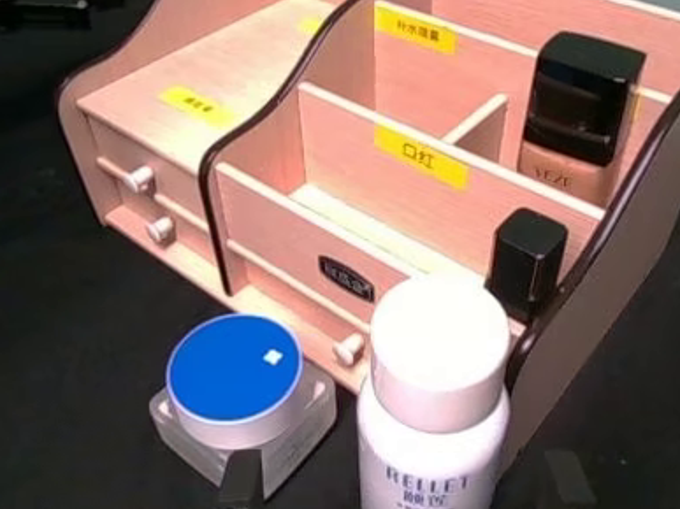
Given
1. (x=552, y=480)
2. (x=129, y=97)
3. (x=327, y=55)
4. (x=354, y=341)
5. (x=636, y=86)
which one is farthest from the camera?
(x=129, y=97)

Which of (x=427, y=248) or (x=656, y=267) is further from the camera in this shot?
(x=656, y=267)

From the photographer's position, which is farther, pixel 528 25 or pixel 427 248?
pixel 528 25

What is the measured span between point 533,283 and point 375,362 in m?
0.077

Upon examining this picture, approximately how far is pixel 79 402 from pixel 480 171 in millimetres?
214

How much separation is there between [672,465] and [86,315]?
0.294 metres

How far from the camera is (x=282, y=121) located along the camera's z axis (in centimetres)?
33.5

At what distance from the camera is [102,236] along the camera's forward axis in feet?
1.361

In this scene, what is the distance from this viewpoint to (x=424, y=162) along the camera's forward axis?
11.88 inches

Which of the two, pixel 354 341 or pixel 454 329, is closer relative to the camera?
pixel 454 329

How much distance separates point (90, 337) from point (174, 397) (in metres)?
0.115

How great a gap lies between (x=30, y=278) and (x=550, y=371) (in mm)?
285

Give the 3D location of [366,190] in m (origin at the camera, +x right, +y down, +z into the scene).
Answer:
(0.013, -0.032, 0.340)

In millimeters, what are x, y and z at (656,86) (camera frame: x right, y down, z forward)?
(153, -81, 326)

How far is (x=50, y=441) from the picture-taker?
31.7 centimetres

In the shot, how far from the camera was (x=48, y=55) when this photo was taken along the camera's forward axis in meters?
0.581

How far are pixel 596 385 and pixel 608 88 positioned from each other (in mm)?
144

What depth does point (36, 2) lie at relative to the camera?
0.383m

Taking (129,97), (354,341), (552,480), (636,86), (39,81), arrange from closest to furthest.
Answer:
(552,480) < (636,86) < (354,341) < (129,97) < (39,81)

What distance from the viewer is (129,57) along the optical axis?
0.383m

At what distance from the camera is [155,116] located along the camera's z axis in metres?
0.357

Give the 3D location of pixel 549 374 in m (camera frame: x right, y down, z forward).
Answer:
(0.084, 0.048, 0.275)

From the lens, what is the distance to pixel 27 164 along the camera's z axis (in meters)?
0.472
